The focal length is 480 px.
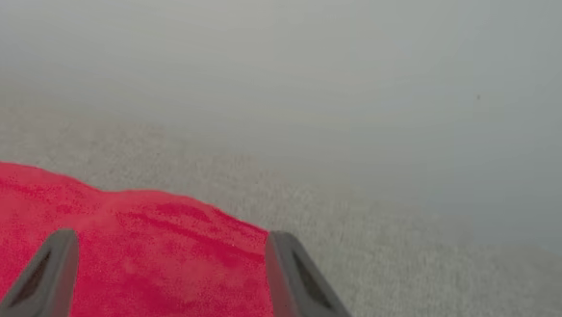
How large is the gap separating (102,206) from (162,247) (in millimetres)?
38

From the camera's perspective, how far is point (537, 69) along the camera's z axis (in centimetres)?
35.8

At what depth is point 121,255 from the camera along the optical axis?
0.216 metres

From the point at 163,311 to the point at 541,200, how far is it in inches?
14.39

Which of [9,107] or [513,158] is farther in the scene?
[513,158]

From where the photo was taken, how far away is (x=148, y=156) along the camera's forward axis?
10.33 inches

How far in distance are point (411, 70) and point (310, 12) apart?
85 mm

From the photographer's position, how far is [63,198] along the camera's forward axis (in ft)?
0.750

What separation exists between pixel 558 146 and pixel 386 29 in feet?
0.534

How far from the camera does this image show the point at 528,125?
0.396 metres

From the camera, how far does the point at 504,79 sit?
368 mm

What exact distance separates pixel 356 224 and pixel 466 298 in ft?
0.190

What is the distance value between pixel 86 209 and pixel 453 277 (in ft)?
0.598

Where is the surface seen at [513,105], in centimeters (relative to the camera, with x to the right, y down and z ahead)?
(16.0, -3.7, 38.4)

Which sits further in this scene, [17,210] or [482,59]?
[482,59]

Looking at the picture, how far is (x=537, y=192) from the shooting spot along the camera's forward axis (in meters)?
0.449

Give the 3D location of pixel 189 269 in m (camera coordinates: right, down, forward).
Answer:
(-0.043, 0.052, 0.220)

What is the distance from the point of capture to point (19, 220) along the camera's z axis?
0.714 feet

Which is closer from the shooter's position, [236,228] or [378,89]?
[236,228]

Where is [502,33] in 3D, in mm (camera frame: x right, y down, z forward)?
(136, -79, 341)

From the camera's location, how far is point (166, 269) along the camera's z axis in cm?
21.8
